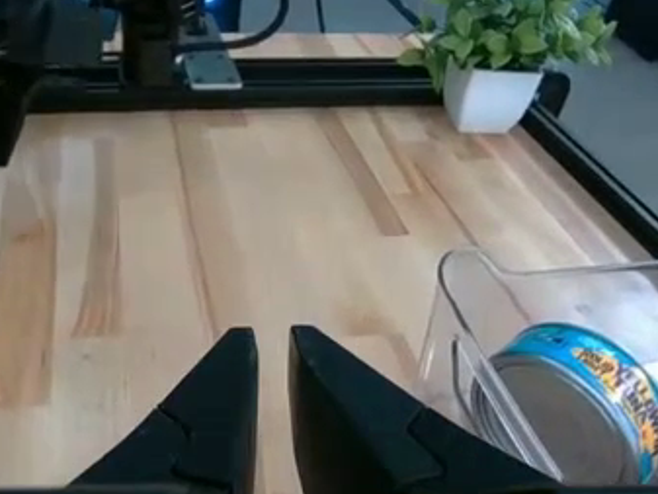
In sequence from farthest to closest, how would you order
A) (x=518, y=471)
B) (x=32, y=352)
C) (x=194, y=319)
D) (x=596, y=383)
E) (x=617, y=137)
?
(x=617, y=137), (x=194, y=319), (x=32, y=352), (x=596, y=383), (x=518, y=471)

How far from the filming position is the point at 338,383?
0.273 ft

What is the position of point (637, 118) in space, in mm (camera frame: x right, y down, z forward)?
(1226, -520, 2792)

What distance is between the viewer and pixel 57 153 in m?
0.511

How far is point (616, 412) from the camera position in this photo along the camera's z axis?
0.956 ft

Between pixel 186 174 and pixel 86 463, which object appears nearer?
pixel 86 463

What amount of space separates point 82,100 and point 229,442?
22.19 inches

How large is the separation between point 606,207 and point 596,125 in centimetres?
228.5

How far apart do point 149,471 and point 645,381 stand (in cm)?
29.4

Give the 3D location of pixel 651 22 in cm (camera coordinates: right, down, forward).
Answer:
(152.6, -108.1, 333.6)

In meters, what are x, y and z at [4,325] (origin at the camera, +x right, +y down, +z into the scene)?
(-0.198, 0.048, 0.363)

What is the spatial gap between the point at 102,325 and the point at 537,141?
0.461 metres

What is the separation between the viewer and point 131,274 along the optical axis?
1.365ft

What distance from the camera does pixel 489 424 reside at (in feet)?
1.162

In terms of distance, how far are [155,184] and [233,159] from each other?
0.078m

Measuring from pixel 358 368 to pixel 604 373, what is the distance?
0.802 ft

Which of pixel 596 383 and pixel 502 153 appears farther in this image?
pixel 502 153

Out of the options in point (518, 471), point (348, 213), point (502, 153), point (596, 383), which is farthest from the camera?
point (502, 153)

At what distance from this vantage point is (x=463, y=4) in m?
0.575

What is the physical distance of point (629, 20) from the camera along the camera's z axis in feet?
11.275

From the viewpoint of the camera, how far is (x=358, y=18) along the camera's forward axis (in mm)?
3274

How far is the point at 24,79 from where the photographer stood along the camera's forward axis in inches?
16.31

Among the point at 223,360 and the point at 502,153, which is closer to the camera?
the point at 223,360
